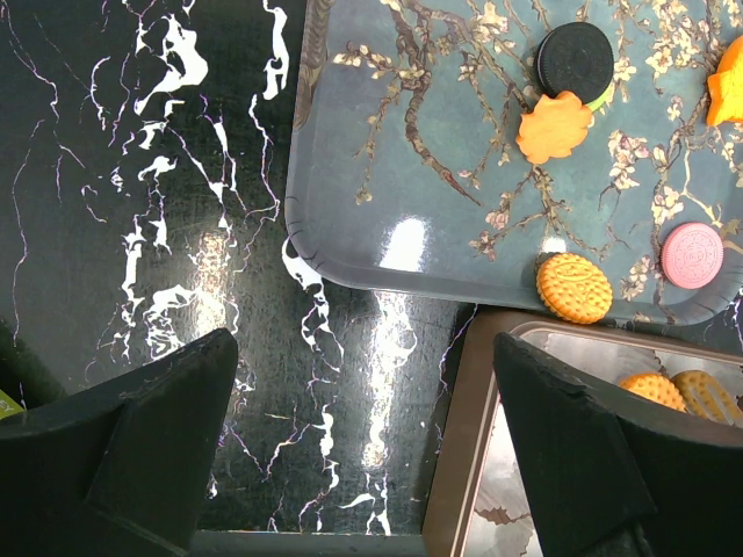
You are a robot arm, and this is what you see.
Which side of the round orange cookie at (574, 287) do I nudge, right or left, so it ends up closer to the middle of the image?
right
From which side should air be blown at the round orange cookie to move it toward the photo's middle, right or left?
right
